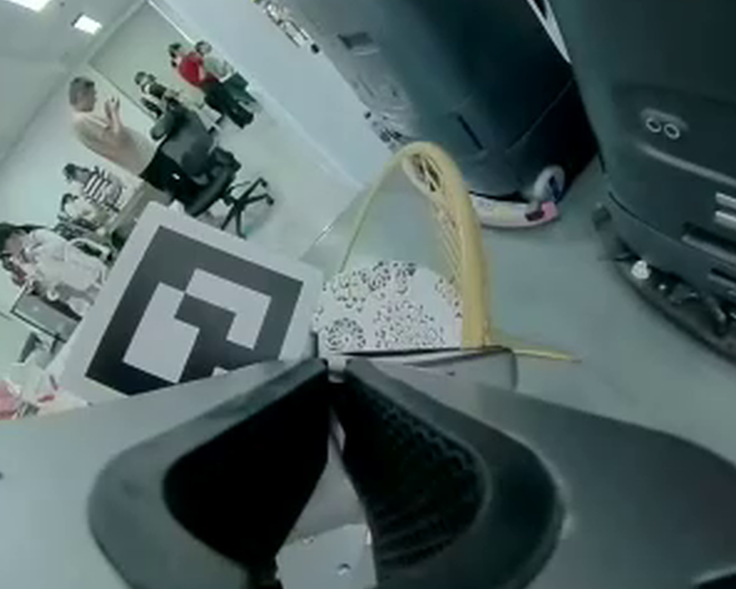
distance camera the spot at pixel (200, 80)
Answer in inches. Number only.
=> 162.8
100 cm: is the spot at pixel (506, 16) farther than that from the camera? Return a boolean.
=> False
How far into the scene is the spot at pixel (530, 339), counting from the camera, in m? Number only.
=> 0.929
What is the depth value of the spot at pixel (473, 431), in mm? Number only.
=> 80
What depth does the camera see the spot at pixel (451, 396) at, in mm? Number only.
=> 95
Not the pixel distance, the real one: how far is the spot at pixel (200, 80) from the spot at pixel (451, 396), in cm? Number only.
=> 540.4
